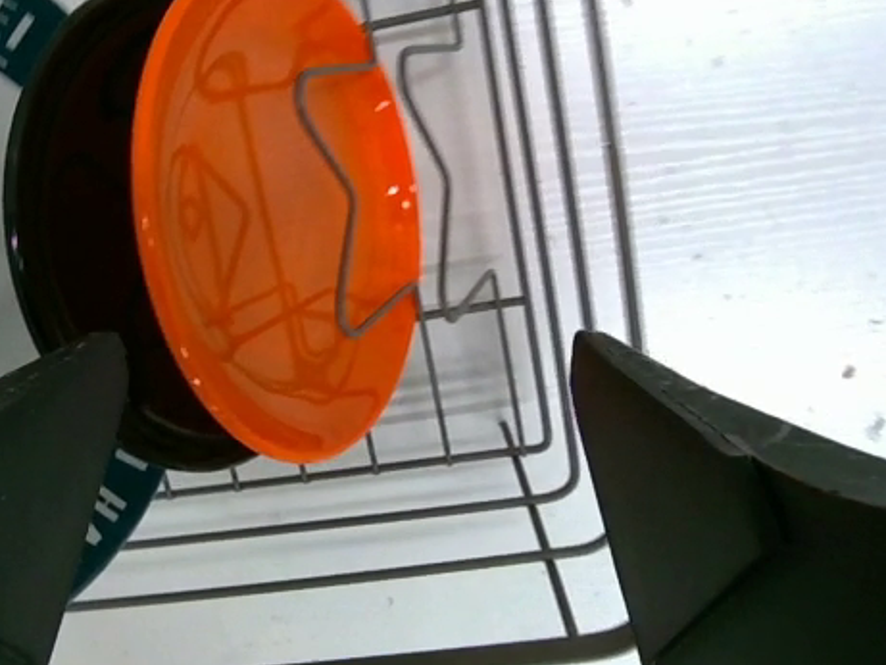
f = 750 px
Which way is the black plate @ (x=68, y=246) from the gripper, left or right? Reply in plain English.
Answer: The black plate @ (x=68, y=246) is positioned to the gripper's left.
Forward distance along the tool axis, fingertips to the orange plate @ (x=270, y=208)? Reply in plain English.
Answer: The along-axis distance from the fingertips to the orange plate @ (x=270, y=208) works out to 6.6 centimetres.
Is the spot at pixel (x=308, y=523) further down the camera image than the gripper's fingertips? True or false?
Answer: True.
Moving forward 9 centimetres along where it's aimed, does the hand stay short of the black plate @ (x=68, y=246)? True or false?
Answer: False.
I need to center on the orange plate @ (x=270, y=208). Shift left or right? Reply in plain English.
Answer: The orange plate @ (x=270, y=208) lies to the gripper's left.
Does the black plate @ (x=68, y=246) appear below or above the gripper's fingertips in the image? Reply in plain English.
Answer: The black plate @ (x=68, y=246) appears above the gripper's fingertips in the image.
